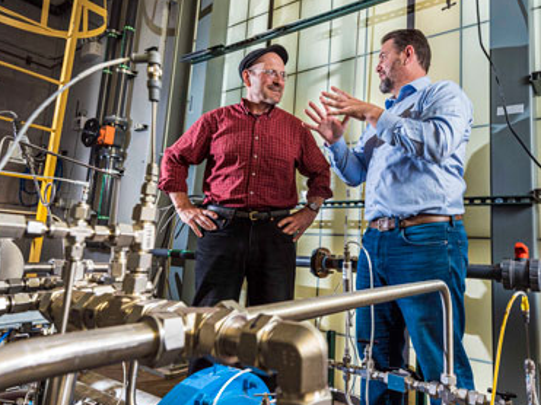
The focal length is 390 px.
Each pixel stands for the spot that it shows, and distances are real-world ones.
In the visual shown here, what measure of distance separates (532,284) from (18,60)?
18.0ft

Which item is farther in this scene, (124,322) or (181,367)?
(181,367)

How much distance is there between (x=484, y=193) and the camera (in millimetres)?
1702

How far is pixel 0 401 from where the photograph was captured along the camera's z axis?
1569 mm

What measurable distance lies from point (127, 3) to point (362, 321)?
3673 millimetres

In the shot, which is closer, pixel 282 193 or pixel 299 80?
pixel 282 193

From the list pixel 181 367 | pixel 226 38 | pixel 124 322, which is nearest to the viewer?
pixel 124 322

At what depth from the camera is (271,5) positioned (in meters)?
2.86

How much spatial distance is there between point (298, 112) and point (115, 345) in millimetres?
2326

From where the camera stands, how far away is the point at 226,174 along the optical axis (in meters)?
1.56

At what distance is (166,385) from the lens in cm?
222

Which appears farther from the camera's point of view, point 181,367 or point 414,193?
point 181,367

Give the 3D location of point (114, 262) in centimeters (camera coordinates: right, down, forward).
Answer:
(-27, 11, 75)

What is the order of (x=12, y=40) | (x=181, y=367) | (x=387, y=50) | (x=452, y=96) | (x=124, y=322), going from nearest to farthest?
1. (x=124, y=322)
2. (x=452, y=96)
3. (x=387, y=50)
4. (x=181, y=367)
5. (x=12, y=40)

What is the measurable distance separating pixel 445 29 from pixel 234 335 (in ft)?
6.63

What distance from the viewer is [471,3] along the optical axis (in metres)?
1.76

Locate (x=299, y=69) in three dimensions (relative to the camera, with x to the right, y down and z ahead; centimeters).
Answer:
(20, -88, 255)

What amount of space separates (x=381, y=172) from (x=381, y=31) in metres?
1.21

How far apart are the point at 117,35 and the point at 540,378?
405 cm

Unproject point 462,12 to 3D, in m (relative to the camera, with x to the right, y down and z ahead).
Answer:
(0.95, -0.94, 1.80)

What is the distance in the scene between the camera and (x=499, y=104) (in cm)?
135

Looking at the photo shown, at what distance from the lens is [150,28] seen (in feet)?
11.6

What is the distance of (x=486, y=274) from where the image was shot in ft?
3.85
